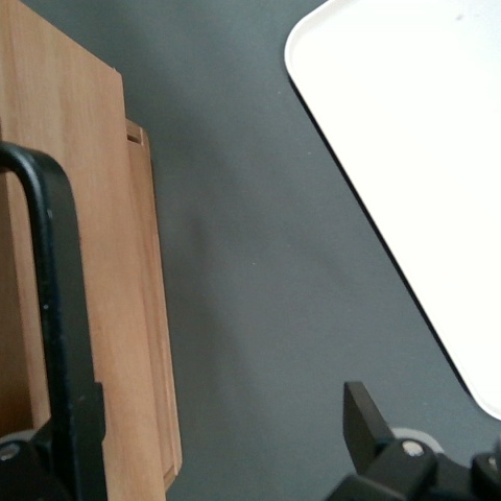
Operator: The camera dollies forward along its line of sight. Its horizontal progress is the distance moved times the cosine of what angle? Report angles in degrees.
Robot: 76 deg.
